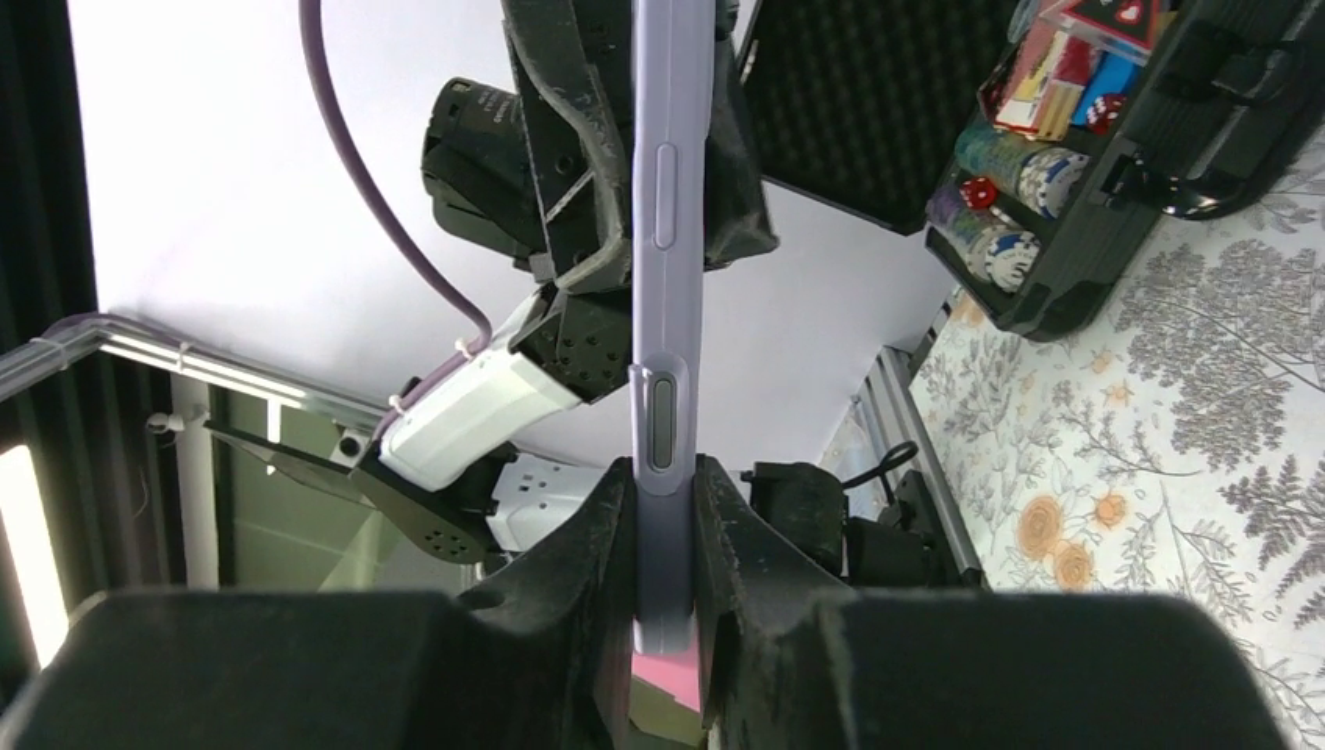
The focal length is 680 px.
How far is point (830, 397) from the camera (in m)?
0.802
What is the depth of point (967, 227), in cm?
47.1
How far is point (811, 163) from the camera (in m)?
0.604
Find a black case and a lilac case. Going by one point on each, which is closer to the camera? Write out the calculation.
Black case: pixel (867, 69), depth ≈ 56.6 cm
Lilac case: pixel (669, 253), depth ≈ 12.0 cm
Depths: 12.0 < 56.6
Answer: lilac case
